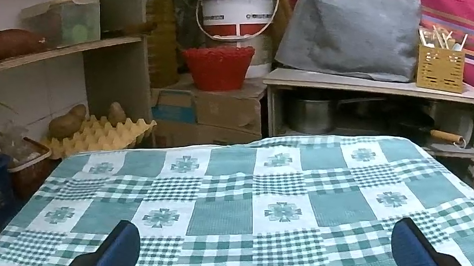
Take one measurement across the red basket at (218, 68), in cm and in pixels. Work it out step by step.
True size ~ 18.1 cm
Edges: (189, 70), (248, 67)
Size in pixels = sqrt((248 - 189)**2 + (70 - 67)**2) = 59 px
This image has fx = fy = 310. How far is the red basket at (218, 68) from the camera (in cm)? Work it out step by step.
Depth = focal length * true size / size in pixels = 310 * 18.1 / 59 = 95.1 cm
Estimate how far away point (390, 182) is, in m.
0.46
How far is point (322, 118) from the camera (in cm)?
103.8
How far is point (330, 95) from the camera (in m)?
1.05
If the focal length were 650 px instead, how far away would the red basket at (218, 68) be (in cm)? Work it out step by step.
Depth = focal length * true size / size in pixels = 650 * 18.1 / 59 = 199.4 cm
